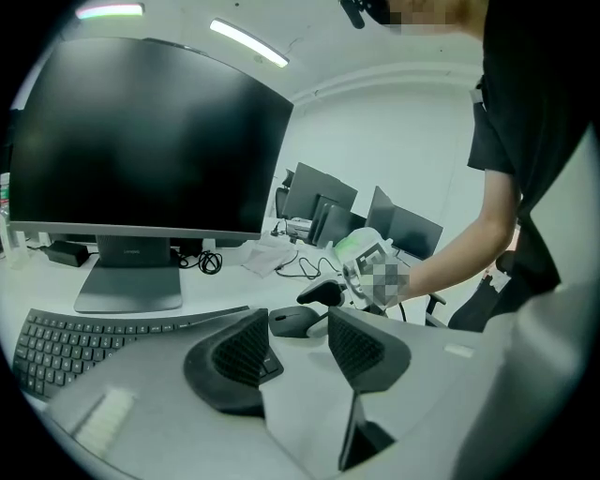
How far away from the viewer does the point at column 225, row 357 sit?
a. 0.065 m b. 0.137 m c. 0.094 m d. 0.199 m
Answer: a
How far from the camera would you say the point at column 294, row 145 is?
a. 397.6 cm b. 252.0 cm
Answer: b
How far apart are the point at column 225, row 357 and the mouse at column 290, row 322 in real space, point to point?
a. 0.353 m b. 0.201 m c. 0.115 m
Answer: b
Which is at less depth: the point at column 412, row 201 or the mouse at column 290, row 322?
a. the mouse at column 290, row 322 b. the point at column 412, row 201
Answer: a
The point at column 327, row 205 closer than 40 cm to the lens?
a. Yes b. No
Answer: b
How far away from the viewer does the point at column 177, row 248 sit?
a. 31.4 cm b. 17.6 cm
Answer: a
